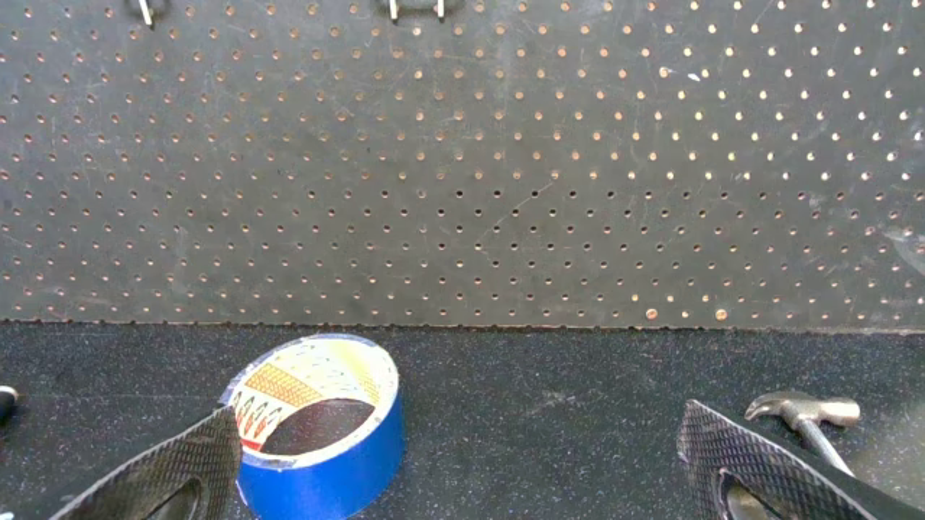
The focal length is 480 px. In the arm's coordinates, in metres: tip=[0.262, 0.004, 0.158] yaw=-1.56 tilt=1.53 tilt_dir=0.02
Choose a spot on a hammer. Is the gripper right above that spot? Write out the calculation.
Hammer: pixel (808, 416)
Going straight down, the gripper lands: below the image
Offset right in the image: about 0.196 m
Offset up in the image: about 0.123 m
Image right, in the arm's axes = (cos(yaw), sin(yaw)) = (cos(-1.56), sin(-1.56)) = (0.011, -1.000)
Image up, in the arm's axes = (-sin(yaw), cos(yaw)) = (1.000, 0.011)
Move = offset right * image right + offset up * image up = 0.196 * (0.011, -1.000) + 0.123 * (1.000, 0.011) = (0.125, -0.195) m
Goal = tip + move = (0.262, 0.004) + (0.125, -0.195) = (0.387, -0.191) m
Length of the move = sqrt(0.125^2 + (-0.195)^2) = 0.232 m
Lined up (within 0.02 m)? 0.232 >= 0.02, so no
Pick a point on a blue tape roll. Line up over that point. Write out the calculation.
Blue tape roll: pixel (320, 421)
Going straight down, the gripper lands: below the image
Offset right in the image: about -0.090 m
Offset up in the image: about 0.128 m
Image right, in the arm's axes = (cos(yaw), sin(yaw)) = (cos(-1.56), sin(-1.56)) = (0.011, -1.000)
Image up, in the arm's axes = (-sin(yaw), cos(yaw)) = (1.000, 0.011)
Move = offset right * image right + offset up * image up = -0.090 * (0.011, -1.000) + 0.128 * (1.000, 0.011) = (0.127, 0.091) m
Goal = tip + move = (0.262, 0.004) + (0.127, 0.091) = (0.389, 0.095) m
Length of the move = sqrt(0.127^2 + 0.091^2) = 0.156 m
Lined up to begin with (within 0.02 m)? 0.156 >= 0.02, so no
